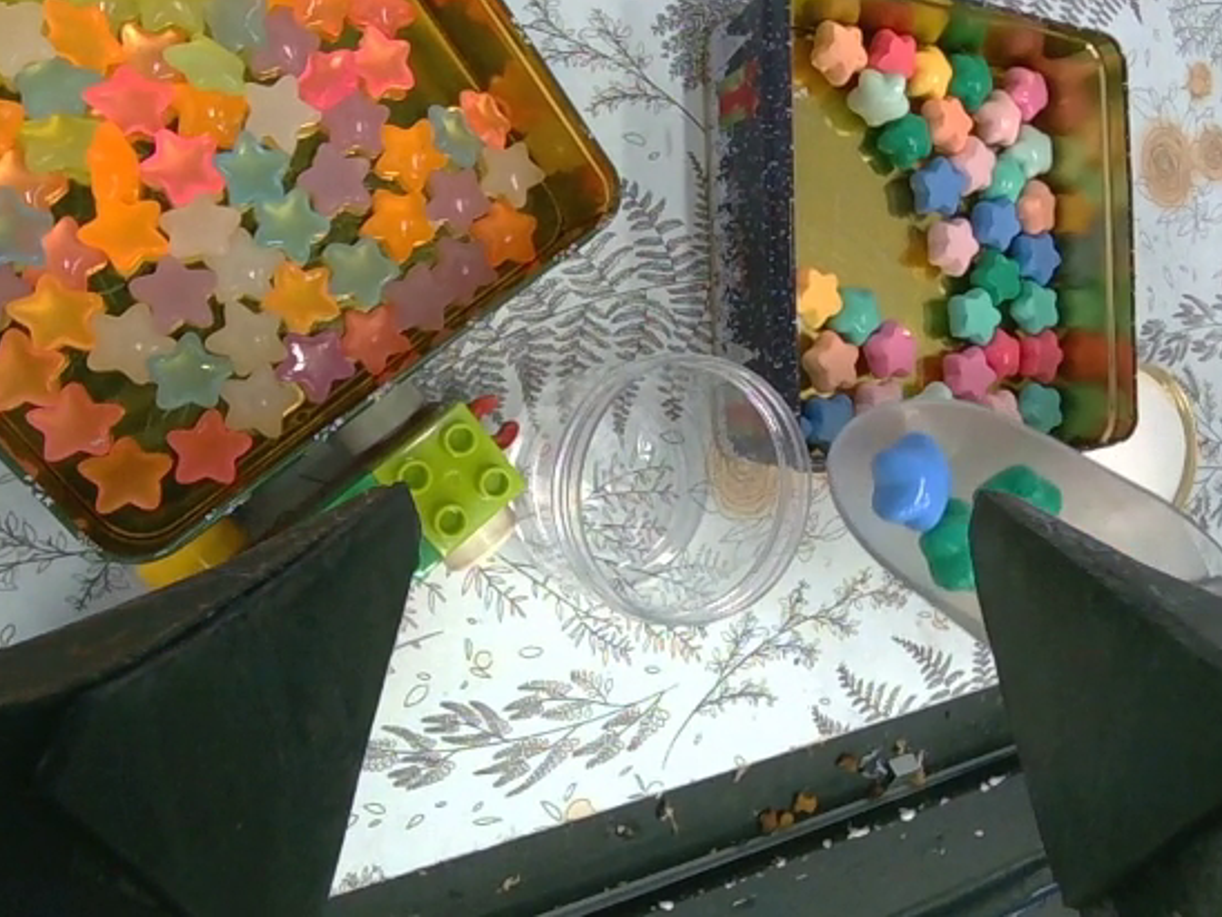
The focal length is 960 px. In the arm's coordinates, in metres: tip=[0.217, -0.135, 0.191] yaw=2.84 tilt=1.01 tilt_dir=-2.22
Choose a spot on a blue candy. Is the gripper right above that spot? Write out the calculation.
Blue candy: at (906, 469)
Going straight down, the gripper lands at: (458, 480)
Offset right in the picture ≈ 0.083 m
Offset up in the picture ≈ 0.004 m
Picture right, in the arm's axes = (cos(yaw), sin(yaw)) = (cos(2.84), sin(2.84)) = (-0.955, 0.297)
Picture up, in the arm's axes = (-sin(yaw), cos(yaw)) = (-0.297, -0.955)
Move = offset right * picture right + offset up * picture up = 0.083 * (-0.955, 0.297) + 0.004 * (-0.297, -0.955) = (-0.080, 0.021) m
New position = tip + move = (0.217, -0.135) + (-0.080, 0.021) = (0.137, -0.114) m
Length of the move = sqrt((-0.080)^2 + 0.021^2) = 0.083 m
Lined up (within 0.02 m)? 0.083 >= 0.02, so no
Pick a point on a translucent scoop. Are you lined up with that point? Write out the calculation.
Translucent scoop: at (1109, 509)
Going straight down, the gripper lands at: (458, 480)
Offset right in the picture ≈ 0.145 m
Offset up in the picture ≈ -0.007 m
Picture right, in the arm's axes = (cos(yaw), sin(yaw)) = (cos(2.84), sin(2.84)) = (-0.955, 0.297)
Picture up, in the arm's axes = (-sin(yaw), cos(yaw)) = (-0.297, -0.955)
Move = offset right * picture right + offset up * picture up = 0.145 * (-0.955, 0.297) + (-0.007) * (-0.297, -0.955) = (-0.136, 0.050) m
New position = tip + move = (0.217, -0.135) + (-0.136, 0.050) = (0.081, -0.085) m
Length of the move = sqrt((-0.136)^2 + 0.050^2) = 0.145 m
Lined up (within 0.02 m)? 0.145 >= 0.02, so no
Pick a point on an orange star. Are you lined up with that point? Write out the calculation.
Orange star: at (125, 471)
Going straight down, the gripper lands at: (458, 480)
Offset right in the picture ≈ -0.082 m
Offset up in the picture ≈ 0.002 m
Picture right, in the arm's axes = (cos(yaw), sin(yaw)) = (cos(2.84), sin(2.84)) = (-0.955, 0.297)
Picture up, in the arm's axes = (-sin(yaw), cos(yaw)) = (-0.297, -0.955)
Move = offset right * picture right + offset up * picture up = -0.082 * (-0.955, 0.297) + 0.002 * (-0.297, -0.955) = (0.078, -0.026) m
New position = tip + move = (0.217, -0.135) + (0.078, -0.026) = (0.295, -0.161) m
Length of the move = sqrt(0.078^2 + (-0.026)^2) = 0.082 m
Lined up (within 0.02 m)? 0.082 >= 0.02, so no
